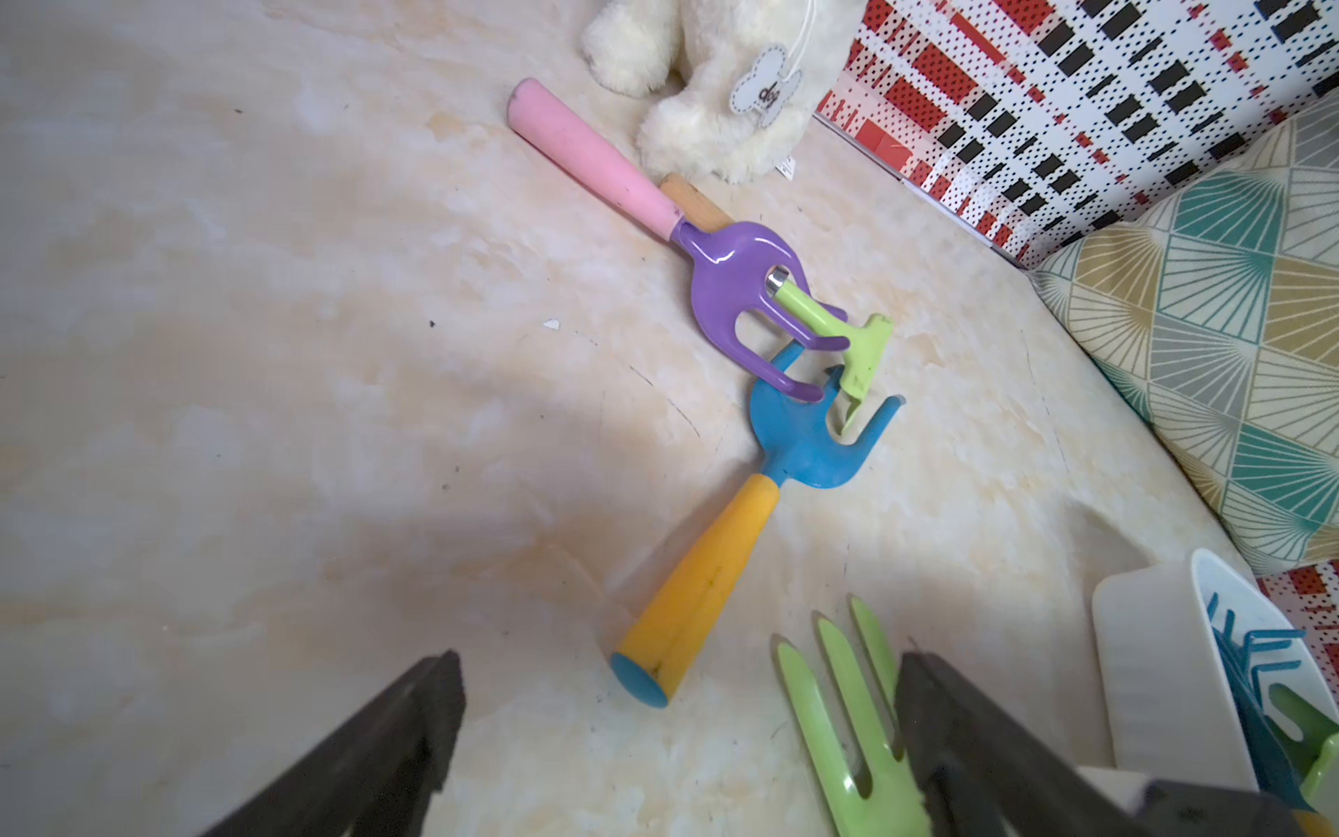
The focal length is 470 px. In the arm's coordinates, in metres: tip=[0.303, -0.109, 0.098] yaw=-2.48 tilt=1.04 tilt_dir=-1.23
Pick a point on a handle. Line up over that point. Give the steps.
Handle: pixel (541, 117)
Where the gripper would land: (555, 681)
Offset right in the picture ≈ -0.043 m
Offset up in the picture ≈ 0.236 m
Picture right, in the arm's axes = (cos(yaw), sin(yaw)) = (cos(-2.48), sin(-2.48)) = (-0.789, -0.614)
Picture up, in the arm's axes = (-sin(yaw), cos(yaw)) = (0.614, -0.789)
Move = offset right · picture right + offset up · picture up = -0.043 · (-0.789, -0.614) + 0.236 · (0.614, -0.789) = (0.179, -0.160) m
Goal = tip + move = (0.303, -0.109) + (0.179, -0.160) = (0.482, -0.269) m
Distance to move = √(0.179² + (-0.160)²) = 0.240 m
Lined up before moving (within 0.02 m)? 0.240 ≥ 0.02, so no
